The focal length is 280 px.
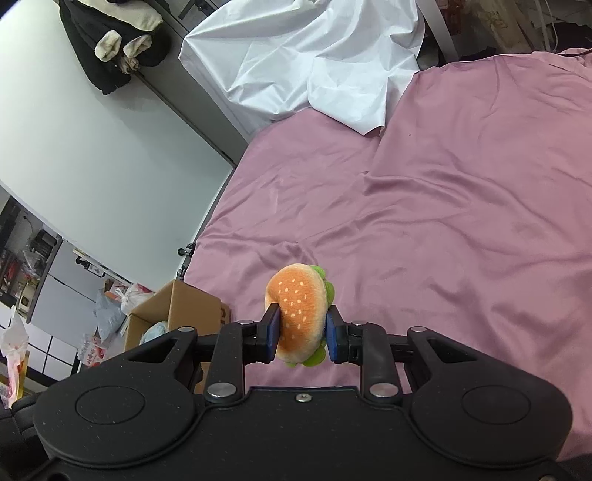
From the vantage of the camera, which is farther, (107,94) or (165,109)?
(165,109)

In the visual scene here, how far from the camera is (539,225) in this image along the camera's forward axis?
0.169m

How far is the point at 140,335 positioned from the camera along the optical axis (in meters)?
0.368

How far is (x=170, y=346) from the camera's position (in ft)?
0.263

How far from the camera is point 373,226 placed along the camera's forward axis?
29.2cm

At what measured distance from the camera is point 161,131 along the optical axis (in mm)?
1303

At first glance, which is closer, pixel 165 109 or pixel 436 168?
pixel 436 168

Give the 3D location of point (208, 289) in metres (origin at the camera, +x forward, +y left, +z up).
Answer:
(0.426, 0.154, -0.073)

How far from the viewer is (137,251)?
1.233 metres

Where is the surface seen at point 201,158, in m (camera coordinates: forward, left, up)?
(1.515, 0.607, 0.513)

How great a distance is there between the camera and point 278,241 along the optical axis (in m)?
0.379

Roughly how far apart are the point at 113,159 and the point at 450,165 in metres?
1.440

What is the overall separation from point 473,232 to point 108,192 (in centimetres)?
144.5

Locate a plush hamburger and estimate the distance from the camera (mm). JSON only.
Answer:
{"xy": [298, 315], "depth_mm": 128}

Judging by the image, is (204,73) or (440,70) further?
(204,73)

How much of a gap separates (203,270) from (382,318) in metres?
0.342

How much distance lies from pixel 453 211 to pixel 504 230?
0.194 ft

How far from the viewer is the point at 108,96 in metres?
1.024
